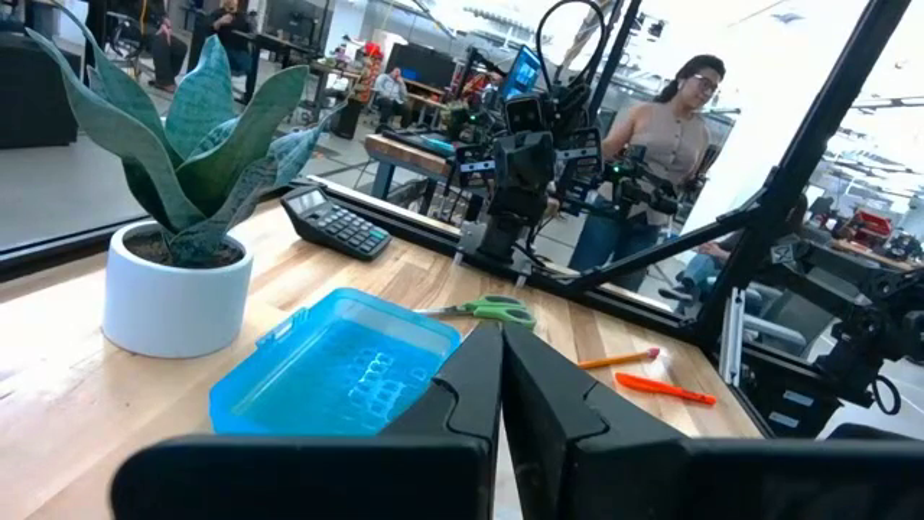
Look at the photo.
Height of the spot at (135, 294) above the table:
47 millimetres
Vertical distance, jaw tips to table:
195 millimetres
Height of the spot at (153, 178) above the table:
132 millimetres
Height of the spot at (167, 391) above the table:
0 millimetres
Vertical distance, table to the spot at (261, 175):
153 millimetres
